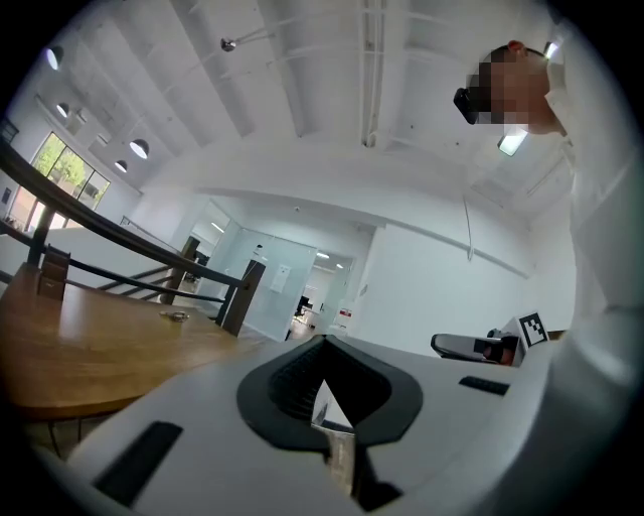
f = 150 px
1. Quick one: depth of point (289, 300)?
355 cm.
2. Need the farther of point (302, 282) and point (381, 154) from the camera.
Point (302, 282).
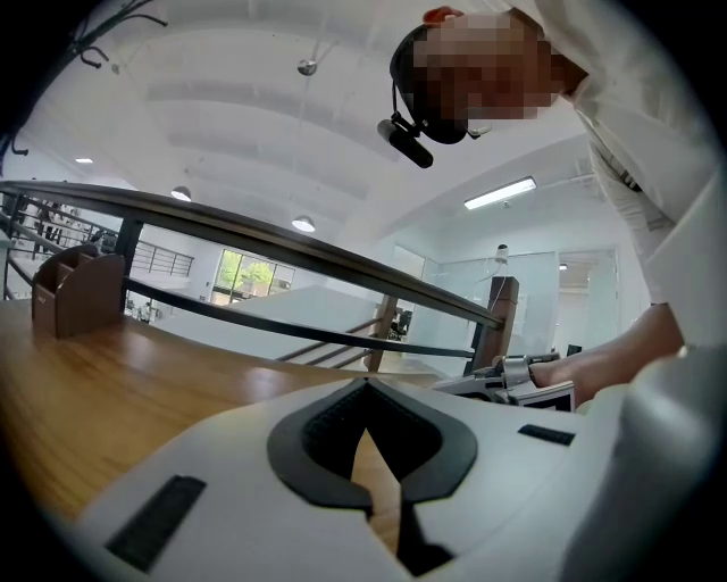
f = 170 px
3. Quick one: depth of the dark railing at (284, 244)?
38 cm.
